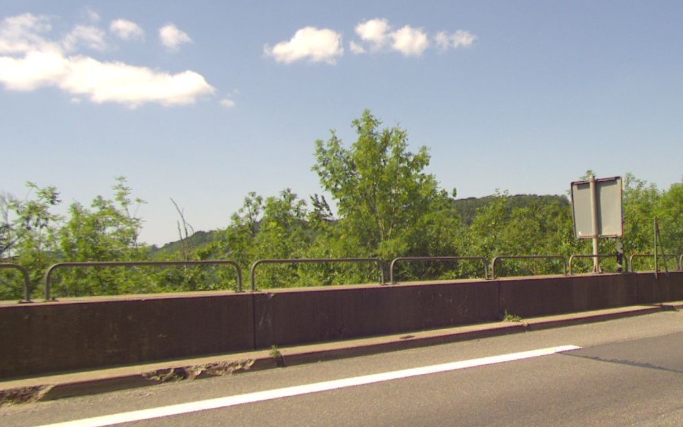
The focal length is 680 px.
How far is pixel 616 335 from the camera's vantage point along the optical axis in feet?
34.5

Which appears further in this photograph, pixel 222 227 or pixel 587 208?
pixel 222 227

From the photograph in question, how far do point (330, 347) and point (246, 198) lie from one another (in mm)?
19246

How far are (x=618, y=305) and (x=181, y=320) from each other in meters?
9.92

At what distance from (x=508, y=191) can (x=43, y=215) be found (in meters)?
13.2

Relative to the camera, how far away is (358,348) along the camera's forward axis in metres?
8.96

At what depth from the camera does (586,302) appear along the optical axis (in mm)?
13462

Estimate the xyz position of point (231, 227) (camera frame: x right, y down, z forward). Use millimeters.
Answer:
(-3913, 507, 24890)

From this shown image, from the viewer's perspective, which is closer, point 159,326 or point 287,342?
point 159,326

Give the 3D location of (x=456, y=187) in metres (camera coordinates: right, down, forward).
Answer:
(4.79, -1.05, 28.03)

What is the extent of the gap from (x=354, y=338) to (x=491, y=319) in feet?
10.5

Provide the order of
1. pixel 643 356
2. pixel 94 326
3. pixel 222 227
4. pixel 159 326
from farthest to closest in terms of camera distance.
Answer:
1. pixel 222 227
2. pixel 643 356
3. pixel 159 326
4. pixel 94 326

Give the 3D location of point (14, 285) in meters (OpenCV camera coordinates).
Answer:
(-7.91, 1.69, 17.11)

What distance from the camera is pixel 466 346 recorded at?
9502 millimetres

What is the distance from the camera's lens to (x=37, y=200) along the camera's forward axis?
18.4 m

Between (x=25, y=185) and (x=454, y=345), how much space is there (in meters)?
14.1

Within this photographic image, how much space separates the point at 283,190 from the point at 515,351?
20.5 m

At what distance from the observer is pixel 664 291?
51.0 feet

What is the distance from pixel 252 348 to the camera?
8.66 m

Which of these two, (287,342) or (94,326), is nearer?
(94,326)

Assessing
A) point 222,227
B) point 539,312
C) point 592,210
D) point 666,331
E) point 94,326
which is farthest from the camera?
point 222,227

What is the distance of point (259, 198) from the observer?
91.0 feet

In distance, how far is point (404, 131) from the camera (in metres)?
18.4
